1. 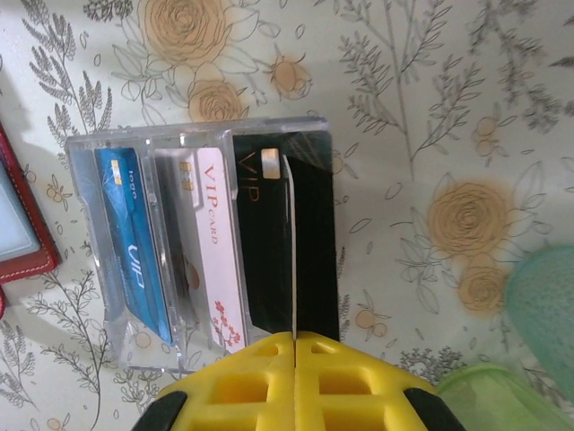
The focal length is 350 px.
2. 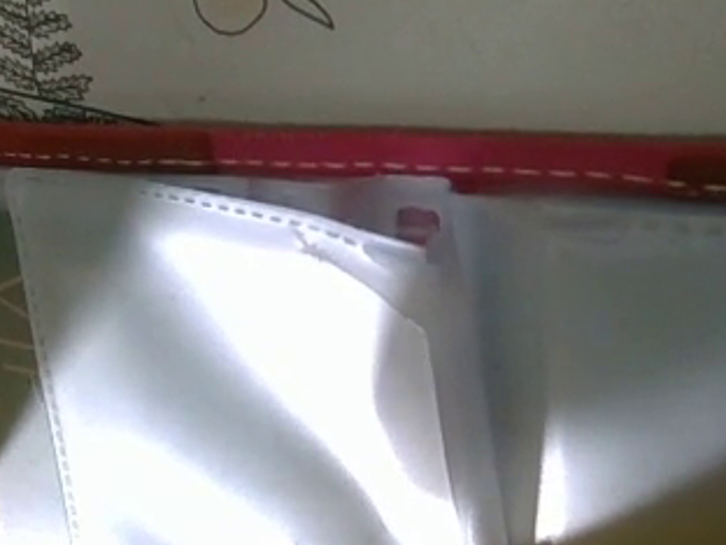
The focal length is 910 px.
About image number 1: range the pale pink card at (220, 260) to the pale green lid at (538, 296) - 14.9 centimeters
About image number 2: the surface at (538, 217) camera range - 7.7 centimeters
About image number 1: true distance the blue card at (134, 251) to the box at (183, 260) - 2.2 centimeters
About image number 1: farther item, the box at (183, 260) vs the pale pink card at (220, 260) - The box
